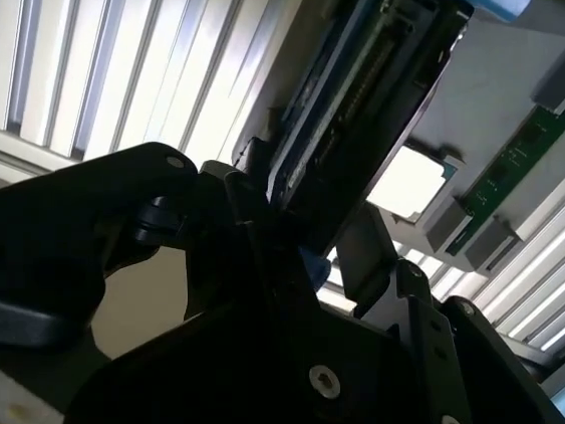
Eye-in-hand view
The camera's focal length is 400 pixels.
Depth to point [463, 396], please.
=> 0.073 meters
Can you measure point [474, 185] to point [524, 332]?
=> 0.174 meters
Which is closer to the camera if you compare point [524, 332] and point [493, 159]?
=> point [493, 159]
Which is further into the scene, point [474, 185] or point [311, 168]?
=> point [474, 185]
What's the camera depth reading for point [394, 288]?
=> 0.105 meters
